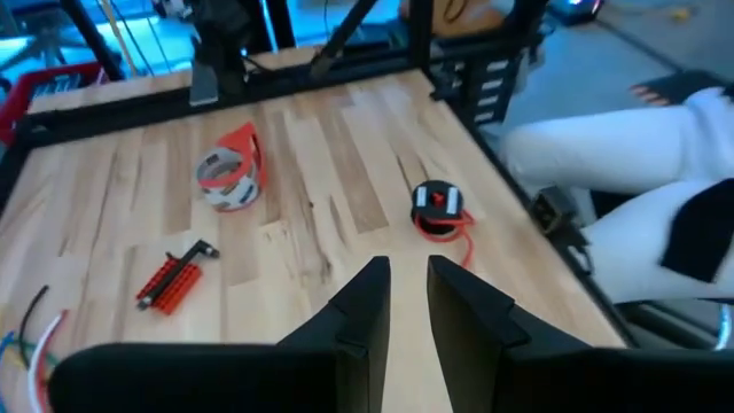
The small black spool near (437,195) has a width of 64 mm.
